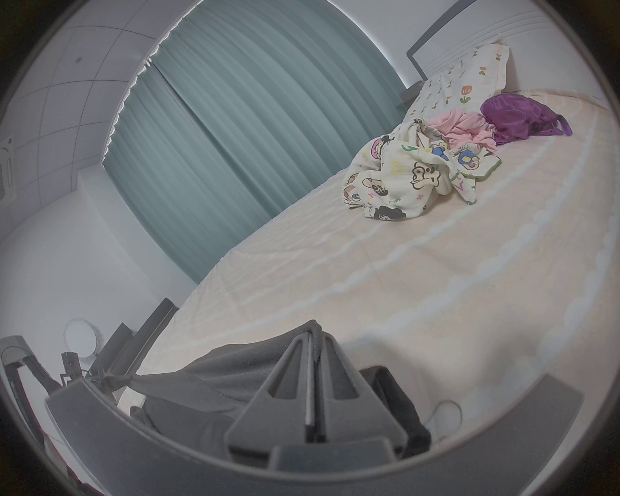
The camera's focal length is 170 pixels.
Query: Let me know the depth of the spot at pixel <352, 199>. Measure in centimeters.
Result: roughly 34.1cm
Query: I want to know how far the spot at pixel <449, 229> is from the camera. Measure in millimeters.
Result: roughly 147mm
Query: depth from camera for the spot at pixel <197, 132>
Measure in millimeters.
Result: roughly 1183mm
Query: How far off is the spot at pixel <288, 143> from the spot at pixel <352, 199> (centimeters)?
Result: roughly 121.2cm
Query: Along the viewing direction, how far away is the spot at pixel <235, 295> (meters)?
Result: roughly 0.405m
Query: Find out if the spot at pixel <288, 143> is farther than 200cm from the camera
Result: no
